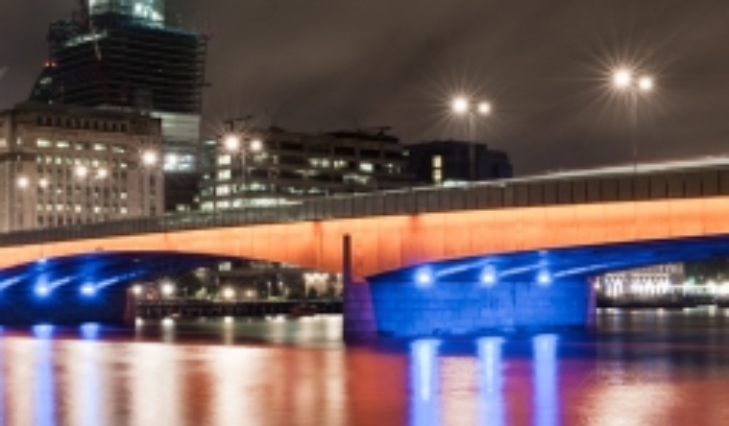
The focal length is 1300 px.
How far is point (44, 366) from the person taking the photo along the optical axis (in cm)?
6163

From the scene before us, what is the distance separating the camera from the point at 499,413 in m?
36.2

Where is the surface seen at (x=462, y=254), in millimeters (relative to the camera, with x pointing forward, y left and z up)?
(76946, -5827, -2490)

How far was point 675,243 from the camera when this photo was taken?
226ft

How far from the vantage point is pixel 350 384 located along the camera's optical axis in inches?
1888

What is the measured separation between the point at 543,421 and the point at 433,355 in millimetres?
31768

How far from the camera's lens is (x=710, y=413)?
120 feet

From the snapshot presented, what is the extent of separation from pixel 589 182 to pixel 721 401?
31207 millimetres

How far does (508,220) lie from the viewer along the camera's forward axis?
245 ft

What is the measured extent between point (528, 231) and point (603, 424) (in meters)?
40.9

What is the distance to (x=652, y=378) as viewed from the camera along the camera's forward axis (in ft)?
167

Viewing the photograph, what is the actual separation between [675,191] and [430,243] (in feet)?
57.1

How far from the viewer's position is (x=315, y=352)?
71991 mm

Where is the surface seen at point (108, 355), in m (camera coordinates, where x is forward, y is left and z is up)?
(72.07, 14.08, -7.86)

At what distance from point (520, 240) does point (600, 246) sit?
203 inches

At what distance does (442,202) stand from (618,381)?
100 feet

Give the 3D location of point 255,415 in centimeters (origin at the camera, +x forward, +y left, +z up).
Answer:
(3650, 305, -569)

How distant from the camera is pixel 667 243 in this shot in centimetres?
6909
